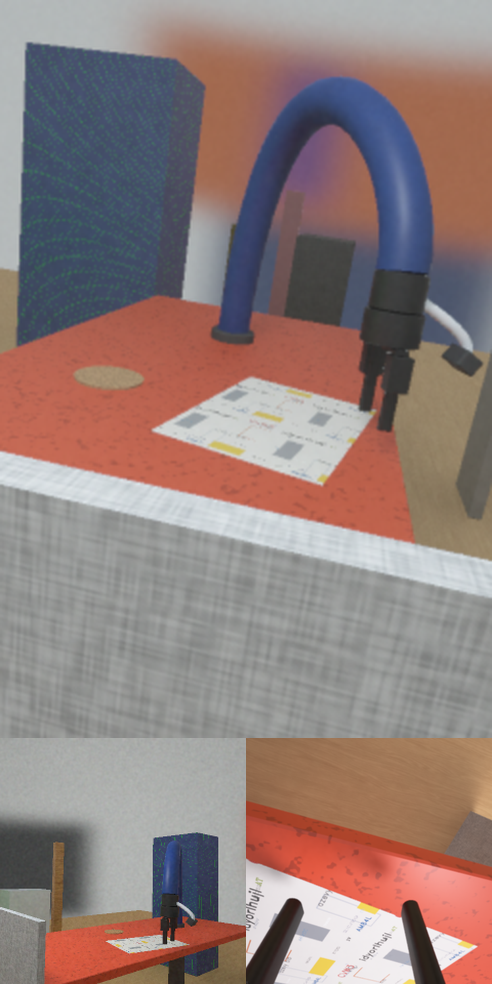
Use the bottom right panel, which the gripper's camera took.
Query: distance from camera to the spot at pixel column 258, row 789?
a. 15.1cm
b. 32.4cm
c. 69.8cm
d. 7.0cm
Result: c
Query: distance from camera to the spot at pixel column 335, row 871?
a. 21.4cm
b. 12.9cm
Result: b
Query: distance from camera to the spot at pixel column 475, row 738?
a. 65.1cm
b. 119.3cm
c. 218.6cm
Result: a
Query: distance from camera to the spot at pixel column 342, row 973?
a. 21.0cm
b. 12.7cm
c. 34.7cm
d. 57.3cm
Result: a
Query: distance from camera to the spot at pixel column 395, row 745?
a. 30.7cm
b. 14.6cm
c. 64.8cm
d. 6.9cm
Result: c
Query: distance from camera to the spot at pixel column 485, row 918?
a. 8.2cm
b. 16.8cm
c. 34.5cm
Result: b
